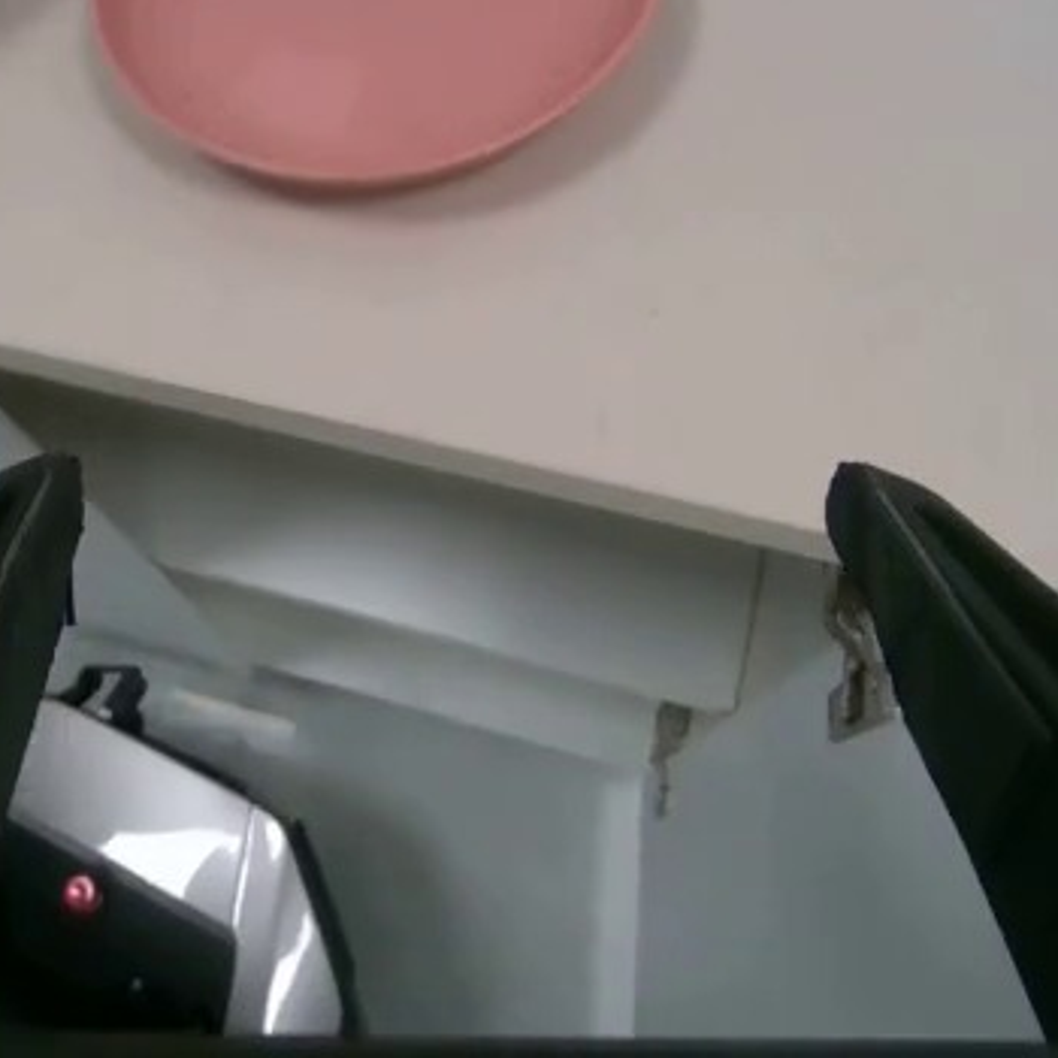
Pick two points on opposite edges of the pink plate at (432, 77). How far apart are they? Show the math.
Real size ≈ 14.7 cm
Endpoints: (119, 77), (606, 77)
Size in the image = 606 − 119 = 487 px
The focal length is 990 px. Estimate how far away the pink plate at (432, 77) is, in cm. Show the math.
Depth = focal length × real size ÷ size in the image = 990 × 14.7 ÷ 487 = 29.9 cm
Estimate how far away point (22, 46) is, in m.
0.330
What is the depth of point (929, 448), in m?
0.260
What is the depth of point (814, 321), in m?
0.275
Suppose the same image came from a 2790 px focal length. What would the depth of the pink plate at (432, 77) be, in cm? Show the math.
Depth = focal length × real size ÷ size in the image = 2790 × 14.7 ÷ 487 = 84.2 cm
